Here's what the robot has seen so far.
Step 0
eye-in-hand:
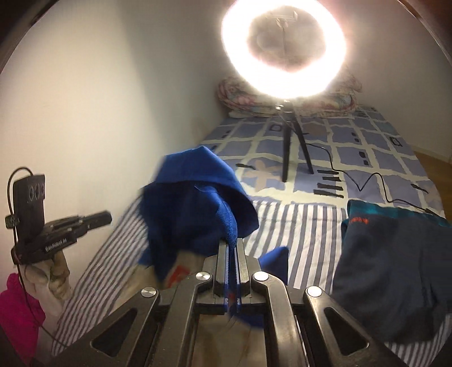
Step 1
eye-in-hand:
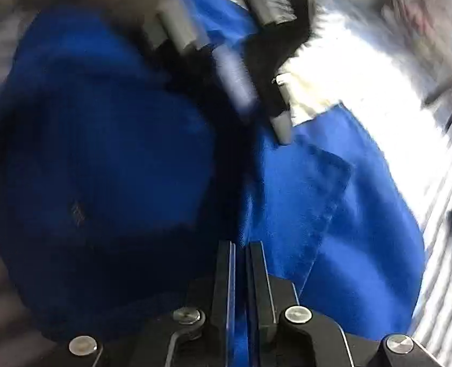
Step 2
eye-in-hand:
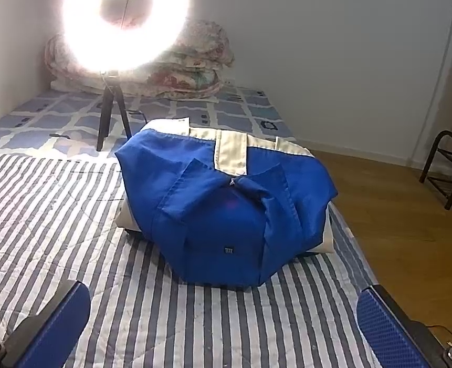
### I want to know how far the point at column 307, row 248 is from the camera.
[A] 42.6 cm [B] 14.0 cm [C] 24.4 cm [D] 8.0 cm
[A]

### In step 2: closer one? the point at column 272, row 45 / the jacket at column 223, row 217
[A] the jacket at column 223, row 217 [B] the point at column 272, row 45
[A]

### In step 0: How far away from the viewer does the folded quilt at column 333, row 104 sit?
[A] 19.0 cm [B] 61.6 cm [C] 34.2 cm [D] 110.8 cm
[B]

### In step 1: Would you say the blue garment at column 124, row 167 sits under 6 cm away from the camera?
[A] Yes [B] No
[B]

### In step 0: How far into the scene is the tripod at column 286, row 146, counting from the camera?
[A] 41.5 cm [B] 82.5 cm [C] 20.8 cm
[A]

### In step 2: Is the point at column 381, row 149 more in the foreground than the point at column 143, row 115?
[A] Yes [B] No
[B]

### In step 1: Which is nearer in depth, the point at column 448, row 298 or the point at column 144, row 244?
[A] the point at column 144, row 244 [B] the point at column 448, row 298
[A]

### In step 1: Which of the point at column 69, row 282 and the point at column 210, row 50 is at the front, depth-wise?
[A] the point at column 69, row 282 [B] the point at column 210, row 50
[A]

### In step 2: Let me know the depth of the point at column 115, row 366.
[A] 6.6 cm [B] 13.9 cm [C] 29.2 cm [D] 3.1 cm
[C]

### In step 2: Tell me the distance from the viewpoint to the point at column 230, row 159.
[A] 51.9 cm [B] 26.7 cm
[A]

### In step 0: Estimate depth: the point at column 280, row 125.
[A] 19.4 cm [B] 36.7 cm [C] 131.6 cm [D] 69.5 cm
[D]

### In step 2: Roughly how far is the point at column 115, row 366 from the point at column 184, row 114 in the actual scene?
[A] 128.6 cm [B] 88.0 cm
[B]

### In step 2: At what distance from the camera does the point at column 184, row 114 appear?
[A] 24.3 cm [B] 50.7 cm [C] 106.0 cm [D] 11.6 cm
[C]

